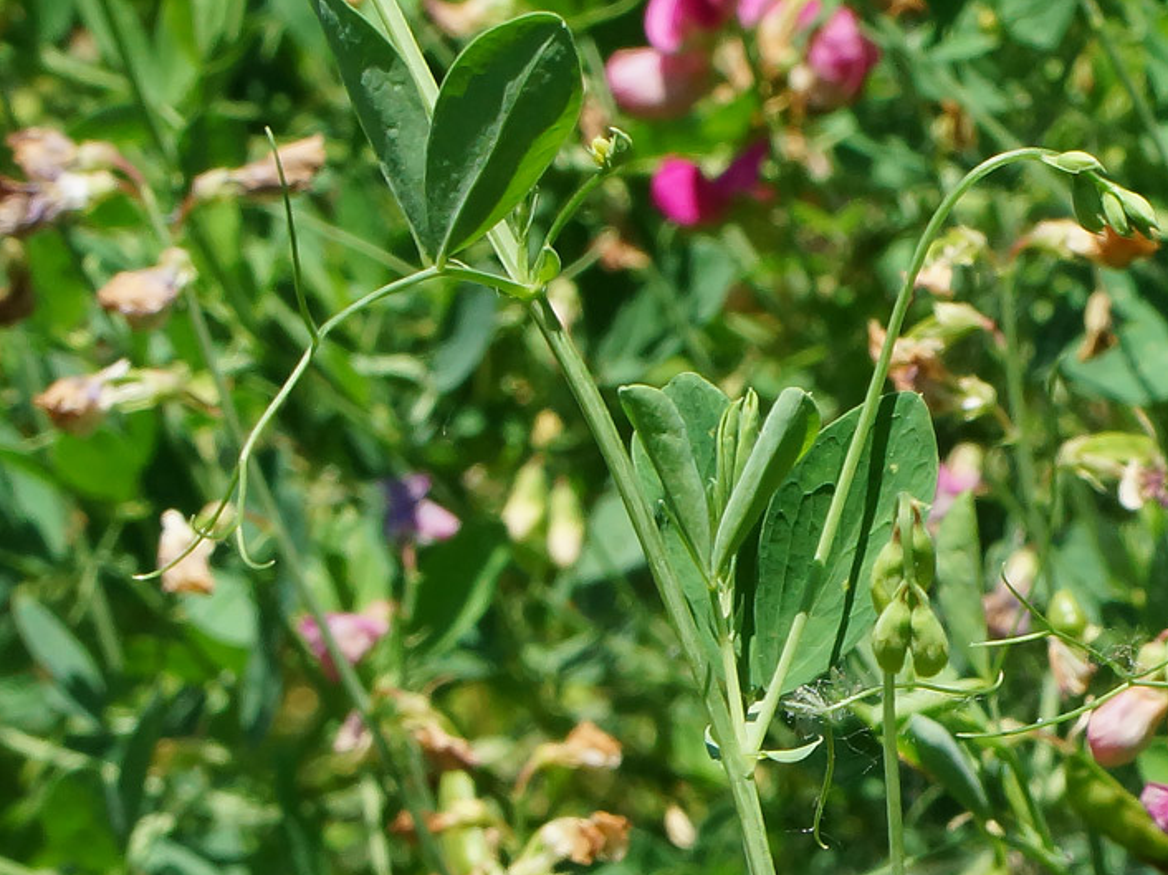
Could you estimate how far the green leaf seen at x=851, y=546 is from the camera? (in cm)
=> Approx. 34.7 cm
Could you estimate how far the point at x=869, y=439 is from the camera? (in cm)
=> Approx. 35.0 cm
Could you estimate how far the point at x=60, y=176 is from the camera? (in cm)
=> Approx. 51.9 cm
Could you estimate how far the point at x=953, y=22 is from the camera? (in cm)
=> Approx. 52.3 cm
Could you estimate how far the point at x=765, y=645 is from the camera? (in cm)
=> Approx. 34.7 cm
